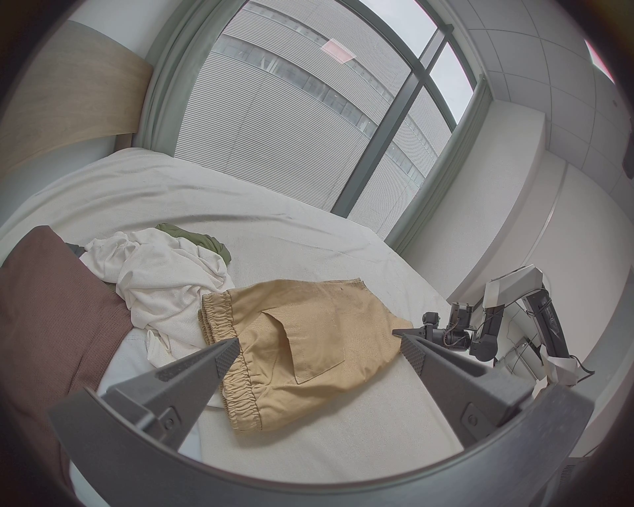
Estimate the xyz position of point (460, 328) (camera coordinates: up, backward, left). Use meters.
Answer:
(-0.178, -0.308, -0.340)

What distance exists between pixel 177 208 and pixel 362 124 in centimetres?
141.8

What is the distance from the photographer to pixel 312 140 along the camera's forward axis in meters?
1.099

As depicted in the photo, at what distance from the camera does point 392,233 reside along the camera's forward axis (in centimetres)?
179.7

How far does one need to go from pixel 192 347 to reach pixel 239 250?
0.266 meters

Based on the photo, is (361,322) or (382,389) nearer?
(382,389)

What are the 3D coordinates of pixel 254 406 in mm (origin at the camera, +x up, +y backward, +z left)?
(-151, -128, 61)

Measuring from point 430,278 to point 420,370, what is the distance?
211.3 cm

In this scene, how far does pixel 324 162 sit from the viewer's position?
4.062 feet

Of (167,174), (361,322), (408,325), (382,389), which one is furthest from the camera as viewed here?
(167,174)

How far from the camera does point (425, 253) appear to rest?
5.990ft

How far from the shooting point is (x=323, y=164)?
124.5 centimetres

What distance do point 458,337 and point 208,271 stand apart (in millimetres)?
545

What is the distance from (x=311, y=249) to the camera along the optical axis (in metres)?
0.588

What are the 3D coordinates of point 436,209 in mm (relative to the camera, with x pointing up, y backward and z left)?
(527, -1750, -1431)

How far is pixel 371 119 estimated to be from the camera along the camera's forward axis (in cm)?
115.0

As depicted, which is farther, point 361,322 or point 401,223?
point 401,223

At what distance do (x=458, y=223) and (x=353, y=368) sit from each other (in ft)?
6.822

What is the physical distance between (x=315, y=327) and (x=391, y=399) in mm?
210

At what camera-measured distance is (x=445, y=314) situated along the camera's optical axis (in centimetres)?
71.6

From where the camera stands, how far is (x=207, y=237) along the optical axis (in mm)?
318

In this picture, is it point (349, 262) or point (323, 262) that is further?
point (349, 262)

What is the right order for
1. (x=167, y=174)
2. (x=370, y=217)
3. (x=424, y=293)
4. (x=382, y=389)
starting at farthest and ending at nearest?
(x=370, y=217)
(x=424, y=293)
(x=167, y=174)
(x=382, y=389)
